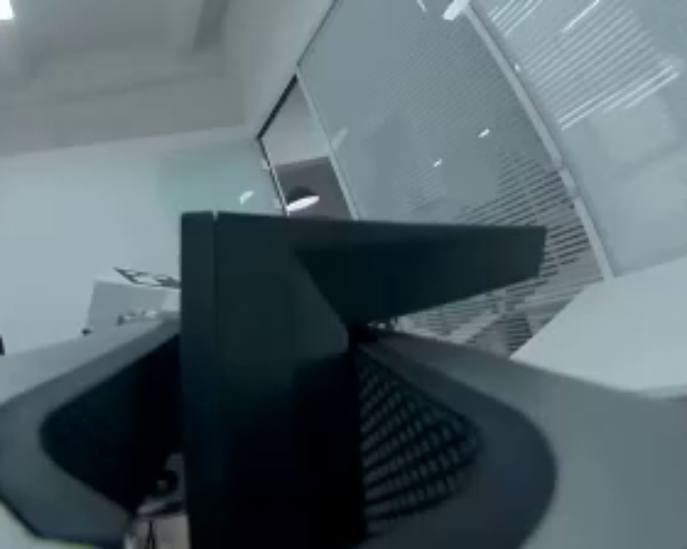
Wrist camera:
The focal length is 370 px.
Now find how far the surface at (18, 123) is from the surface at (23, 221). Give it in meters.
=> 0.78 m
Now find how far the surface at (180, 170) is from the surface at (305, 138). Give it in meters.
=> 0.95 m
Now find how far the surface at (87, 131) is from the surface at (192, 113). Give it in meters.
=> 0.83 m
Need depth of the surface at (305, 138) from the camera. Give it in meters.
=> 2.26 m
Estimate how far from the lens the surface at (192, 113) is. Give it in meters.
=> 2.48 m
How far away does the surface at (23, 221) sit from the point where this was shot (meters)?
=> 1.87 m
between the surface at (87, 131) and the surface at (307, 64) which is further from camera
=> the surface at (87, 131)
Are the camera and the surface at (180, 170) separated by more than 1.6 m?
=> yes
